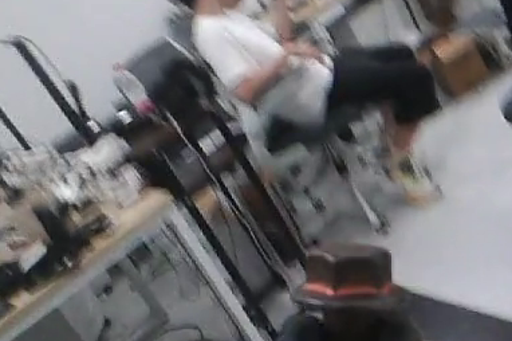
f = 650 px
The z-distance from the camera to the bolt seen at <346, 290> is 11 cm.
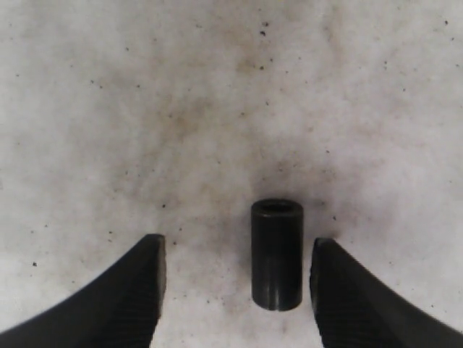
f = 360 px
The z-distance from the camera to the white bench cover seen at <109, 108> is 12 cm.
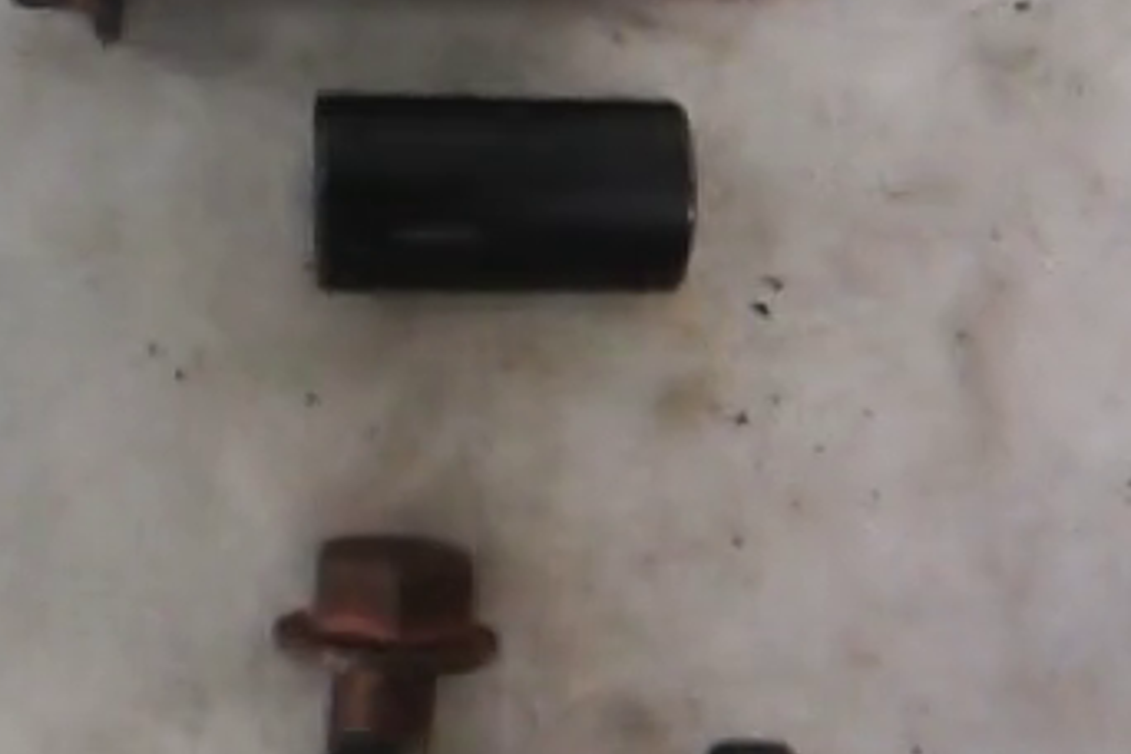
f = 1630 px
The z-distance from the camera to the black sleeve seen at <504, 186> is 14 cm.
